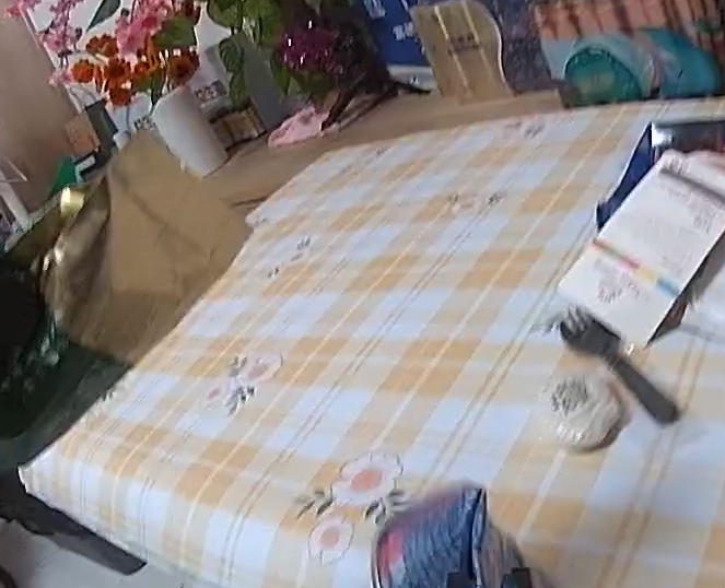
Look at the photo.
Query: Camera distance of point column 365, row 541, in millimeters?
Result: 299 millimeters
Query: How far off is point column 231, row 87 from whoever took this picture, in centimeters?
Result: 132.4 centimeters
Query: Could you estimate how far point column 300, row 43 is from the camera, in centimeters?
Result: 117.9 centimeters
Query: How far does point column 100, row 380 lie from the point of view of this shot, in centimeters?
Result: 17.4 centimeters
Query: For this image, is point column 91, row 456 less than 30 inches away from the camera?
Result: yes
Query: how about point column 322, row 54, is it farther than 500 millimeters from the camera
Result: yes
